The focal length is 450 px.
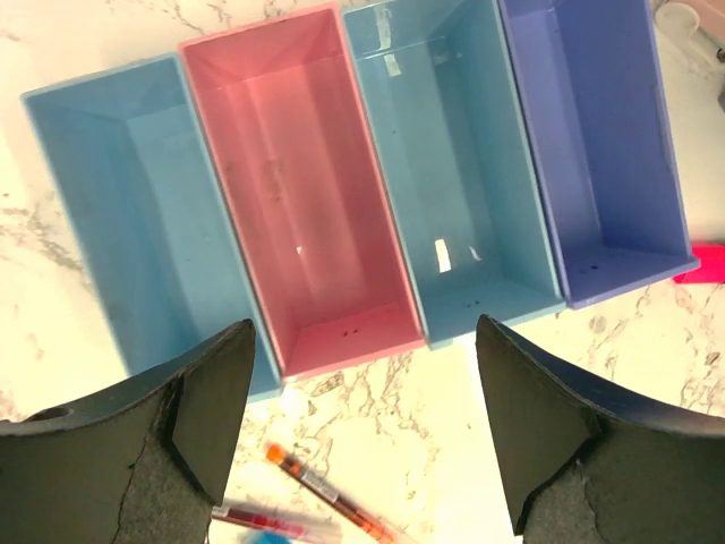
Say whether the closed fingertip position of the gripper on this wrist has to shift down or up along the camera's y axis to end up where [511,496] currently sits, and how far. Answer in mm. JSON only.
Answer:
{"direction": "down", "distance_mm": 39}

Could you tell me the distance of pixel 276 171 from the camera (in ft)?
0.903

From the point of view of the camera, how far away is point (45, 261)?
0.908 ft

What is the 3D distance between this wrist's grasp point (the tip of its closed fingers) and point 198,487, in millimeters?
68

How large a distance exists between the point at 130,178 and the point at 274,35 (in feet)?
0.417

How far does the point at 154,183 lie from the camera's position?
271 mm

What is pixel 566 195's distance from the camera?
0.294 m

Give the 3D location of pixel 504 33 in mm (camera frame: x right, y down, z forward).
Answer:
(65, -115, 210)

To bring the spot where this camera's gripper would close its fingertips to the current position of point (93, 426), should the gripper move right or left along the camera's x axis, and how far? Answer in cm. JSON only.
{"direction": "left", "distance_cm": 3.9}

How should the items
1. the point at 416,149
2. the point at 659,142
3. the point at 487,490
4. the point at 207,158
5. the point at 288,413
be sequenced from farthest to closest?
the point at 487,490 > the point at 288,413 > the point at 416,149 > the point at 659,142 > the point at 207,158

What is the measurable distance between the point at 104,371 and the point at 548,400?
0.294 m

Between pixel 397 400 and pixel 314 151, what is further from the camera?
pixel 397 400

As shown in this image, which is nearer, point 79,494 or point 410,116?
point 79,494

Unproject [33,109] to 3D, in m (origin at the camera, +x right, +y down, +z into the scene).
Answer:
(-0.149, -0.073, 0.195)

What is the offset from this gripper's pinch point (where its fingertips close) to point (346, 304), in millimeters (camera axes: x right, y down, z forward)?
(-13, 1, 142)

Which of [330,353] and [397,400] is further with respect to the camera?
[397,400]

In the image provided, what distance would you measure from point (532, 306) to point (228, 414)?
169 millimetres

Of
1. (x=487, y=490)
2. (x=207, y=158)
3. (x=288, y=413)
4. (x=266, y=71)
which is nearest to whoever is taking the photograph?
(x=207, y=158)

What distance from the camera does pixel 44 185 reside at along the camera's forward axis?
10.61 inches

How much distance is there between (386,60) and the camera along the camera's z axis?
0.889 feet

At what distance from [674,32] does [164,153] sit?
0.333 metres

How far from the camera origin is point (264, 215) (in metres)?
0.279

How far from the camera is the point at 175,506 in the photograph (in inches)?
3.50

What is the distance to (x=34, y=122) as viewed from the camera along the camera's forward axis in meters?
0.194

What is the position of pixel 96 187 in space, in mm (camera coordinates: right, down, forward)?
(-141, -45, 229)

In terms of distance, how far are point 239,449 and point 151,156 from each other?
201 mm

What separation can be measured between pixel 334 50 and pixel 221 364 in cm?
20.0
